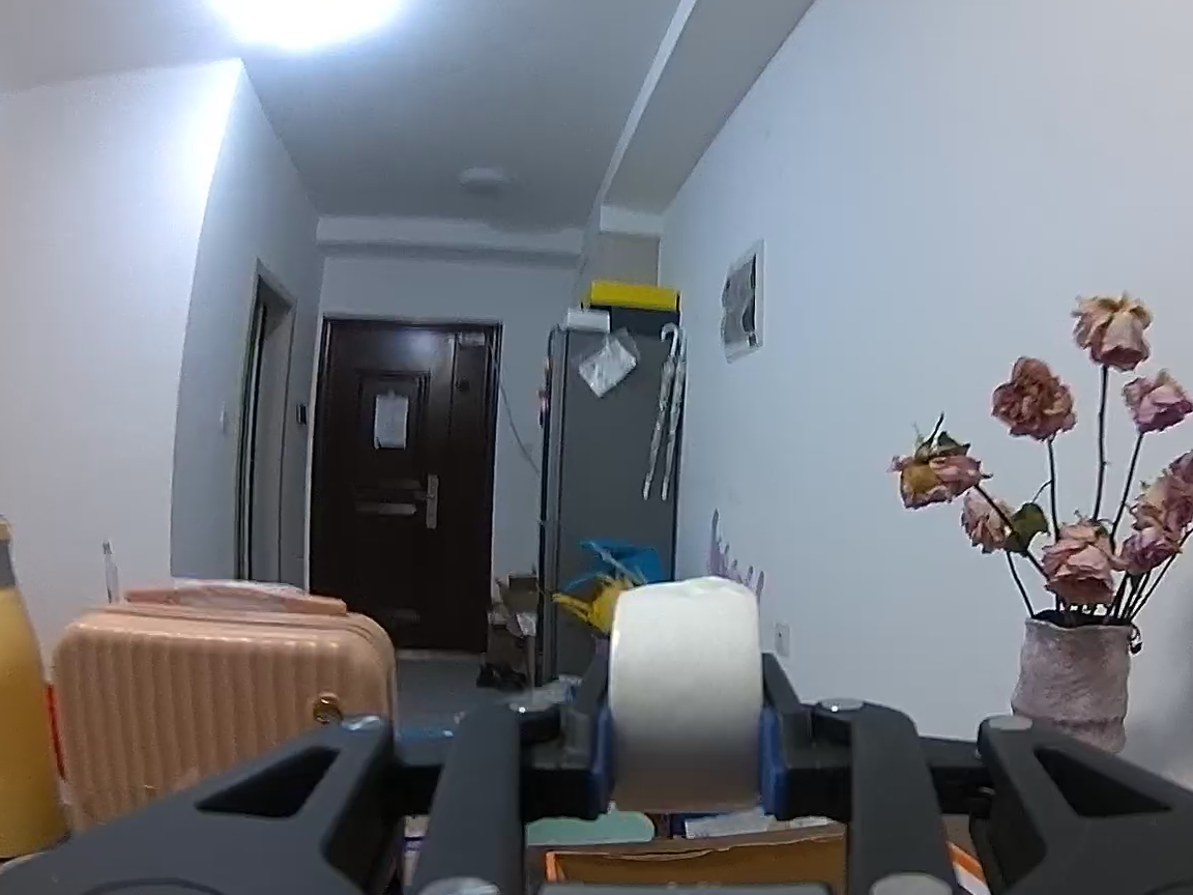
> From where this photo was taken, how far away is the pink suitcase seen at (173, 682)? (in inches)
around 19.4 inches
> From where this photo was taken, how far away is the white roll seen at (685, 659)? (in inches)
around 4.7 inches
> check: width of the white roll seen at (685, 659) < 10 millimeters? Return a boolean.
false
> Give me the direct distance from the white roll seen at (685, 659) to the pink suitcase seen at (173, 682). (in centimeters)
around 56.5 centimeters
